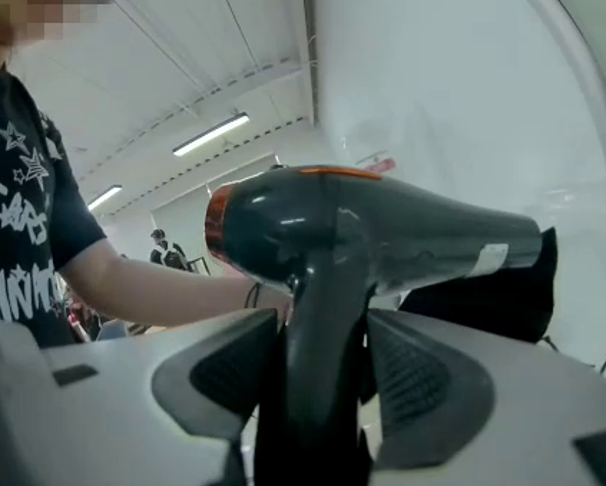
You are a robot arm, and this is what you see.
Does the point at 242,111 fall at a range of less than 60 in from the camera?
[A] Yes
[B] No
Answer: B
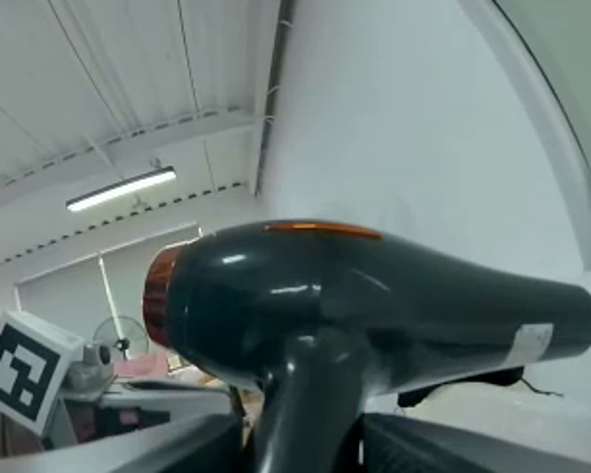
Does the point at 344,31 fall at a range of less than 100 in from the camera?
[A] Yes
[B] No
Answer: A
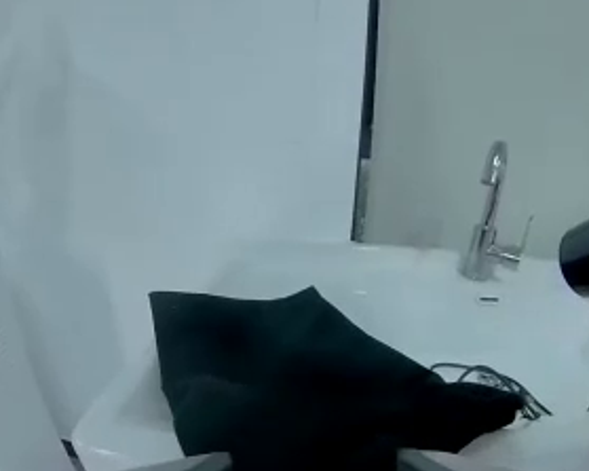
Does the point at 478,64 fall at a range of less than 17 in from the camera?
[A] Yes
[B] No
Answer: B
